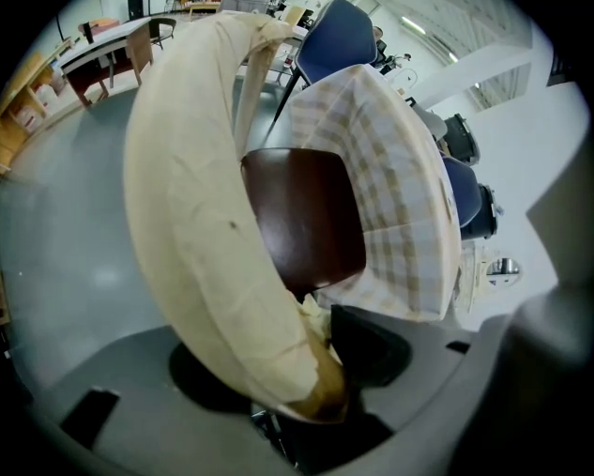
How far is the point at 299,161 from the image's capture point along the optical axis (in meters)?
0.33

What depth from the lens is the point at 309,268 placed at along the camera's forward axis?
31.5 cm

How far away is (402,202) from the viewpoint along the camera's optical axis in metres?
0.23

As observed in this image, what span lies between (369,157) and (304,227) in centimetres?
21.3

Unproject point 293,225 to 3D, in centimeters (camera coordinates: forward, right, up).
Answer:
(30.9, -0.8, 2.7)

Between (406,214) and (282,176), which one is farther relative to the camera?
(282,176)

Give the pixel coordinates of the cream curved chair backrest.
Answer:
[191,234]

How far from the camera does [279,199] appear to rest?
0.994 ft

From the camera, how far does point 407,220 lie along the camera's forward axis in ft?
0.77

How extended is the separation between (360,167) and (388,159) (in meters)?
0.08

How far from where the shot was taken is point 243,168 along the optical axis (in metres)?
0.28

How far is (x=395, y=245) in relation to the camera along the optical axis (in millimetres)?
280

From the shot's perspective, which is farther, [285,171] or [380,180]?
[285,171]

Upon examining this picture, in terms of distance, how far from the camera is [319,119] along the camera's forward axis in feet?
1.08

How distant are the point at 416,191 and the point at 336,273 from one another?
0.25 meters

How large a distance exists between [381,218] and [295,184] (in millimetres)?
216

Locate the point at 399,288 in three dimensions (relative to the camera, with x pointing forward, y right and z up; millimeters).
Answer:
(288, 246, -121)
